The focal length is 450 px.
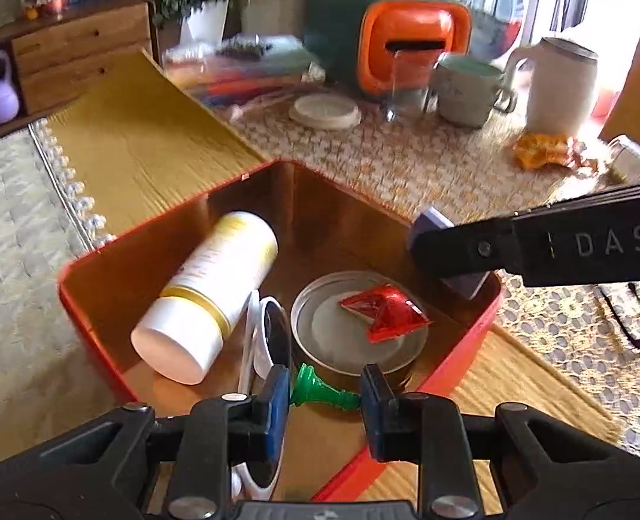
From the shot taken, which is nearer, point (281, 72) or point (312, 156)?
point (312, 156)

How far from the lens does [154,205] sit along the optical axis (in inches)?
14.61

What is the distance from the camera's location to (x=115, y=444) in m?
0.074

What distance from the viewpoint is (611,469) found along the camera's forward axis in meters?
0.060

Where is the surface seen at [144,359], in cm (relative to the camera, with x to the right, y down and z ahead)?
(-9.5, 5.4, 22.7)

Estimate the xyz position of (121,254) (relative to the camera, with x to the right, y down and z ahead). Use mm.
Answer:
(-117, -4, 248)

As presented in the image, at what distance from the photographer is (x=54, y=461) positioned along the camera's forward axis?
0.066 metres

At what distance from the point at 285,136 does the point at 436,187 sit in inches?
6.88

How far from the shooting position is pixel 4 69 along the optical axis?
1169 millimetres

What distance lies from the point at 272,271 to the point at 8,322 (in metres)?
0.202

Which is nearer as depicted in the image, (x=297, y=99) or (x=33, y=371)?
(x=33, y=371)

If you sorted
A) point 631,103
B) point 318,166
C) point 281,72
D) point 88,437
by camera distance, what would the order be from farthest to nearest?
1. point 631,103
2. point 281,72
3. point 318,166
4. point 88,437

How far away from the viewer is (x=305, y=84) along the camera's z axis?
1.833 ft

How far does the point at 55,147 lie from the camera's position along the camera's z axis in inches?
17.66

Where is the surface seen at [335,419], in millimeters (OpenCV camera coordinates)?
(8, 86, 231)

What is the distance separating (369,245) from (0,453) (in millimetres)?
274

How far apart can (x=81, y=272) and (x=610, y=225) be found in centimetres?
24.6

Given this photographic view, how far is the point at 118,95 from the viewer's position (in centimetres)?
50.5

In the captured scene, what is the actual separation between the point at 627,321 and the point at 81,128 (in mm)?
609

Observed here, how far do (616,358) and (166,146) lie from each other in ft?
1.516

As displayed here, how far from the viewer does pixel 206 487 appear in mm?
64

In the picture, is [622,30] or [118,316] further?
[622,30]

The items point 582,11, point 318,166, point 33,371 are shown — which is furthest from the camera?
point 582,11
